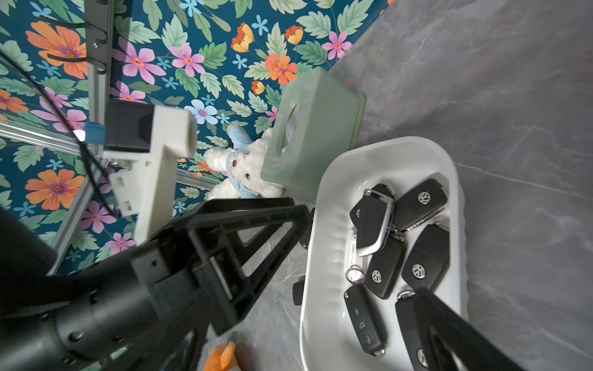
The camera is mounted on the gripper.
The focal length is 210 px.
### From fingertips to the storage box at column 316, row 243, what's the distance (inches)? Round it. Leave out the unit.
7

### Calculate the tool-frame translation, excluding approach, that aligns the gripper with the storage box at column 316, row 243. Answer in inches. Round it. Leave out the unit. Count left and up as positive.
-1, -4

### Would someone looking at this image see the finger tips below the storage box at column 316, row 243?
yes

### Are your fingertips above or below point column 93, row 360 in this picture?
above

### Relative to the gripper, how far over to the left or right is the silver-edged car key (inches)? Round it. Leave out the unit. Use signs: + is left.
-3

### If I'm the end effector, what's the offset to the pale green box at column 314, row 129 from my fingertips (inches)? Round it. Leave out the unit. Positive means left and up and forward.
-1, 1, 10

